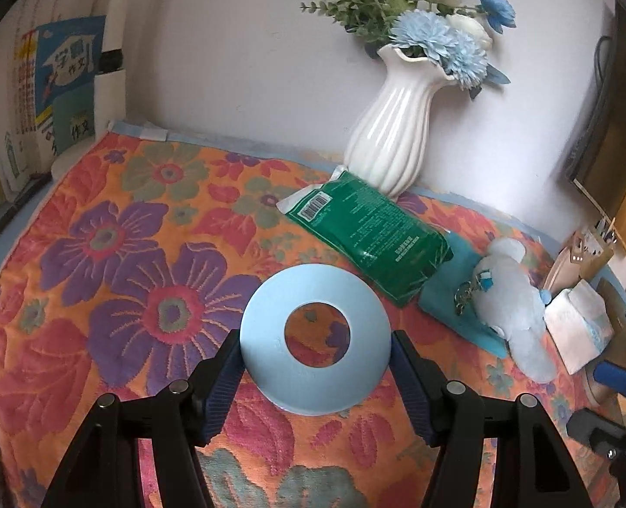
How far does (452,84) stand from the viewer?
0.641 ft

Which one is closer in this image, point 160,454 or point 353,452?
point 160,454

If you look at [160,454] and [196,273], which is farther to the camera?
[196,273]

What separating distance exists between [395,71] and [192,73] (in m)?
0.261

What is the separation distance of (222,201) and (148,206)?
2.58 inches

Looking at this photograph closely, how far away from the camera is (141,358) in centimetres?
11.0

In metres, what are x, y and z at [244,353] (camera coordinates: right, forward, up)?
(-0.028, 0.101, -0.041)

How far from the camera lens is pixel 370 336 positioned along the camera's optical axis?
10.7 centimetres

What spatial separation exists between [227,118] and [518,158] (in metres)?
0.493

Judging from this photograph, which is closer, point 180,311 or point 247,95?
point 180,311

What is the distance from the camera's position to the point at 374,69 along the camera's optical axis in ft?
0.924

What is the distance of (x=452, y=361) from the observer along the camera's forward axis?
0.157 m

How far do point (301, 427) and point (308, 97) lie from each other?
0.355 metres

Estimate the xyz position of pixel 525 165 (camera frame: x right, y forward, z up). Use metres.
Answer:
(0.399, 0.363, 0.173)

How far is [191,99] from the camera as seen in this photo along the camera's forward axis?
0.298 m

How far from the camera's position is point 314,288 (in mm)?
116

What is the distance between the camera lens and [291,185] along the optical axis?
0.263m

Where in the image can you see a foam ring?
(314, 340)
